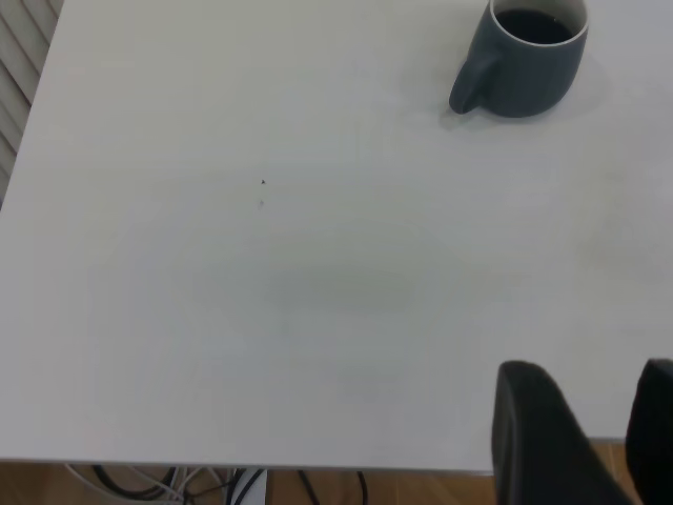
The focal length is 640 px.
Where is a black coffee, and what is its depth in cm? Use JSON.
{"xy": [536, 26], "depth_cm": 56.3}
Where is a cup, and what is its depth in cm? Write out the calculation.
Position in the image: (519, 68)
Edges: (467, 58), (579, 58)
Span in pixels = 579 - 467 = 112 px
True span ≈ 9.2 cm
Distance = focal length · true span / span in pixels = 640 · 9.2 / 112 = 52.6 cm
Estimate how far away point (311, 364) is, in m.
0.483
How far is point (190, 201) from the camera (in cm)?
54.8
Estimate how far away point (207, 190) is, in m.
0.553
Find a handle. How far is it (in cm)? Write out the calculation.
Position in the image: (475, 74)
Edges: (456, 112), (486, 52)
Span in pixels = √((486 - 456)² + (112 - 52)²) = 67 px
True span ≈ 5.7 cm
Distance = focal length · true span / span in pixels = 640 · 5.7 / 67 = 54.4 cm
